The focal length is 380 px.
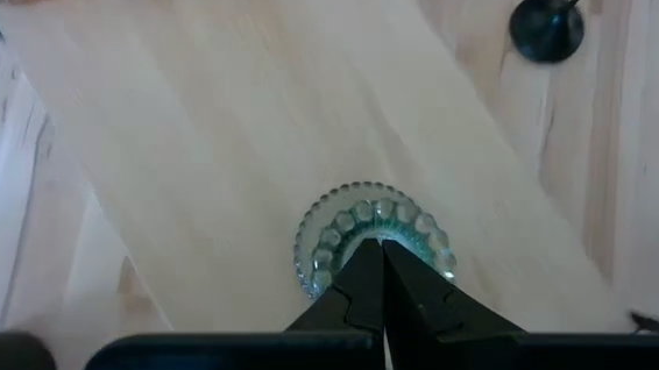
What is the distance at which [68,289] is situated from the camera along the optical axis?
0.339 m

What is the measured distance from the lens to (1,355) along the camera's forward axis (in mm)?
284

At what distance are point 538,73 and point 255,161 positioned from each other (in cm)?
29.8

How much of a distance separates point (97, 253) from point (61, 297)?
0.049 metres

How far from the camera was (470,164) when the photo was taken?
7.58 inches

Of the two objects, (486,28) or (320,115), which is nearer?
(320,115)

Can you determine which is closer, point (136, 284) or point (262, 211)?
point (262, 211)

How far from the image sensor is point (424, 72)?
19.8cm

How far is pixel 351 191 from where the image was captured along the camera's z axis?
0.190 meters

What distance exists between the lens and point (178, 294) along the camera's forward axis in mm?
190

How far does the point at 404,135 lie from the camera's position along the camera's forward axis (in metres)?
0.195

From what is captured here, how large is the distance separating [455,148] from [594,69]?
26.2 cm

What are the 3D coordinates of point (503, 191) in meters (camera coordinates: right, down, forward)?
(0.090, 0.003, 0.191)

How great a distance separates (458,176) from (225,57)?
13.8cm

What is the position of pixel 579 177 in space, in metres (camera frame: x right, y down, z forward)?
(0.231, -0.007, 0.336)

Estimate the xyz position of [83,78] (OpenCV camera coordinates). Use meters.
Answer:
(-0.130, -0.056, 0.205)

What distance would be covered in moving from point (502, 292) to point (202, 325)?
0.496ft

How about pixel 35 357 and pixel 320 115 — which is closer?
pixel 320 115

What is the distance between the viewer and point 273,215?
0.633ft

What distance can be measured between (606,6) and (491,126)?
288 millimetres

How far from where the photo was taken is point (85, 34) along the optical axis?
0.208 meters
